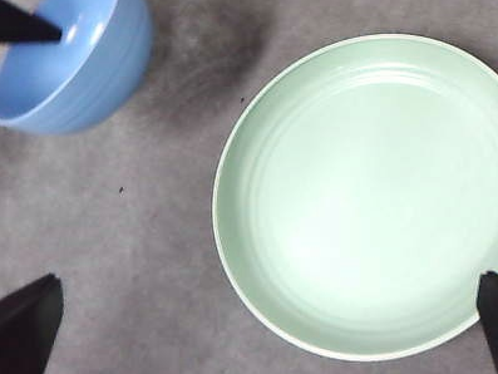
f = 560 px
Q1. Someone directly in front of the camera, looking back at it, wants to face the bowl located at [77, 74]. Should they turn right or left?
A1. right

Q2. Which side edge of the image, left or right, would the bowl located at [77, 74] reach first if pushed sideways along the shortest route out?
A2. left

